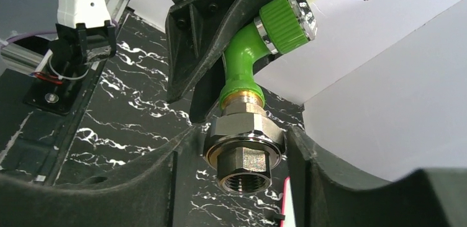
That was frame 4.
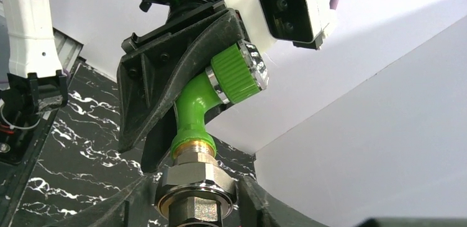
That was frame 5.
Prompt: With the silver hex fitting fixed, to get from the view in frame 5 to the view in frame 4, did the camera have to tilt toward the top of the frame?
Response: no

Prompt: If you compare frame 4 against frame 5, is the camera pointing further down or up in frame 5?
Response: up

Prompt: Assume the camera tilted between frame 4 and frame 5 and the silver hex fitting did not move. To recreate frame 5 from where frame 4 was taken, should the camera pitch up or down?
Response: up

